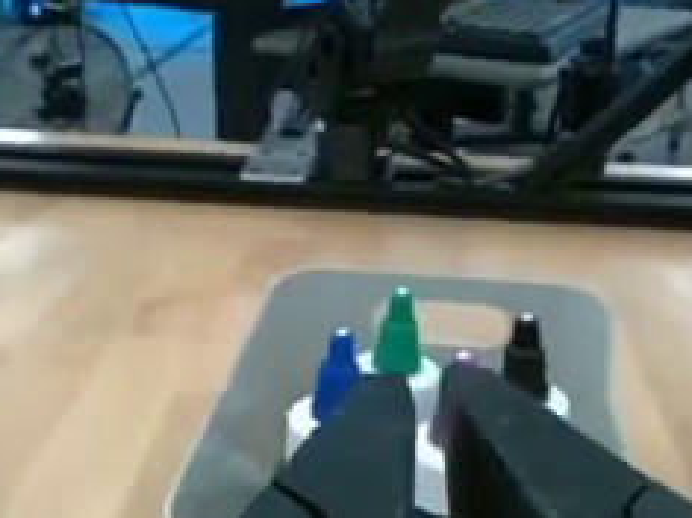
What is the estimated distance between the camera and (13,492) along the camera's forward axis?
0.393 meters

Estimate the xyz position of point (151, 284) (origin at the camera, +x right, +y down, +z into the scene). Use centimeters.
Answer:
(-12.1, 1.5, 59.2)

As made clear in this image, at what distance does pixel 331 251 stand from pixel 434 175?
151 millimetres

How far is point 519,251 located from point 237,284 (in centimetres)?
20.6

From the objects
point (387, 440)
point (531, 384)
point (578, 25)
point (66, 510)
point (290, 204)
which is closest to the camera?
point (387, 440)

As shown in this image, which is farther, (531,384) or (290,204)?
(290,204)

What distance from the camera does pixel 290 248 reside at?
0.655 metres

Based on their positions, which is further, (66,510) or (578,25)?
(578,25)

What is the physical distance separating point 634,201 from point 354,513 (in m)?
0.700

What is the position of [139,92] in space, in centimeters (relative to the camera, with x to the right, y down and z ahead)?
(-72.2, -58.2, 330.2)

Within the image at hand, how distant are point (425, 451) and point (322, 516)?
0.183 meters

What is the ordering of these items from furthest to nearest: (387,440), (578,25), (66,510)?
(578,25) → (66,510) → (387,440)

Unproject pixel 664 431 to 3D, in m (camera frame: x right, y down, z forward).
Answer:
(0.150, 0.081, 0.456)

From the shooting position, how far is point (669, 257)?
2.196ft

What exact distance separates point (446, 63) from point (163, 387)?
614 mm

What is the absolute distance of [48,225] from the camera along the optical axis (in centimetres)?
68.0

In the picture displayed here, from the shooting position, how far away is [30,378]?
0.481m

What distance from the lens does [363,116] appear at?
72.9 cm

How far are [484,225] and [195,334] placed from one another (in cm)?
27.1

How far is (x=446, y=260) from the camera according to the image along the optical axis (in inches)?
25.55

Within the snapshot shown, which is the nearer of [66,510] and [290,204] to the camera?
[66,510]

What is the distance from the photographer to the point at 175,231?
0.684 m

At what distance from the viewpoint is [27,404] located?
0.457 m
